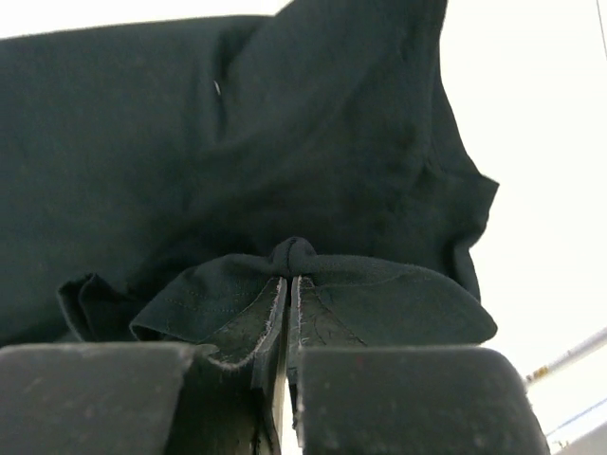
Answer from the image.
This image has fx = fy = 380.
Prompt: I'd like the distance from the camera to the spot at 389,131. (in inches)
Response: 9.2 inches

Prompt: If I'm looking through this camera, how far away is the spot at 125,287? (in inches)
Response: 9.3 inches

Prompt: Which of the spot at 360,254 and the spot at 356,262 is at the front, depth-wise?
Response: the spot at 356,262

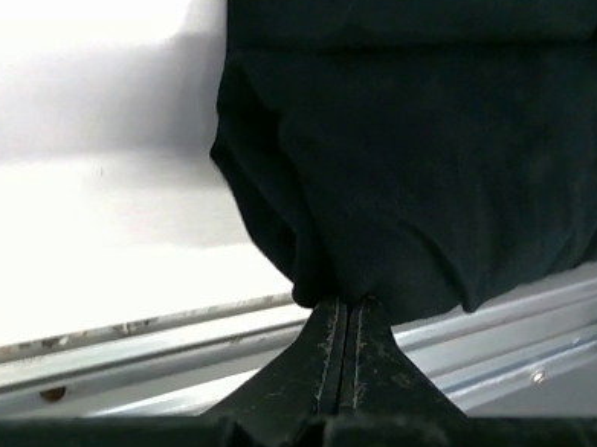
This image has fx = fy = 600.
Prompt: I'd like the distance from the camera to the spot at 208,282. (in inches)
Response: 8.5 inches

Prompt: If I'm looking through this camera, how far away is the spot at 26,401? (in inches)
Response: 8.2 inches

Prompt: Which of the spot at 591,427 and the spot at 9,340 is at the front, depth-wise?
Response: the spot at 591,427

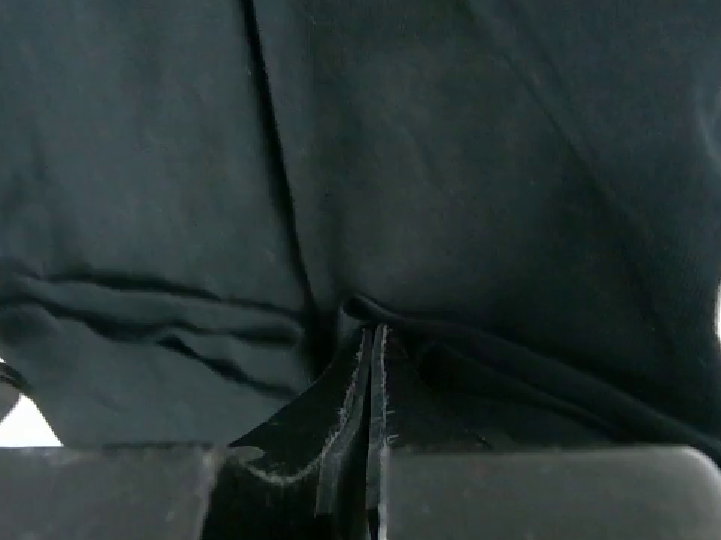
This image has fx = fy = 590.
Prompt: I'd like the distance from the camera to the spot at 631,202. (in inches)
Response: 3.7 inches

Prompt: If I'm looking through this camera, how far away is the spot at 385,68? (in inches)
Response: 4.1 inches

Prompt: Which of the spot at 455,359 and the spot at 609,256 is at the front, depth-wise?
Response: the spot at 609,256

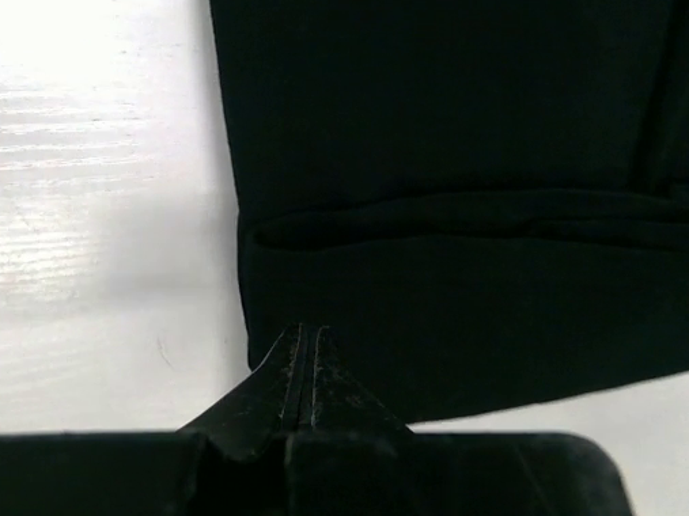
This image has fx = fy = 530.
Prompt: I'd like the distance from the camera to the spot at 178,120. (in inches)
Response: 6.0 inches

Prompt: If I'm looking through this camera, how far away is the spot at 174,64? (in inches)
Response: 5.8 inches

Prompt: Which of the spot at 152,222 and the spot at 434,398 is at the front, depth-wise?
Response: the spot at 152,222

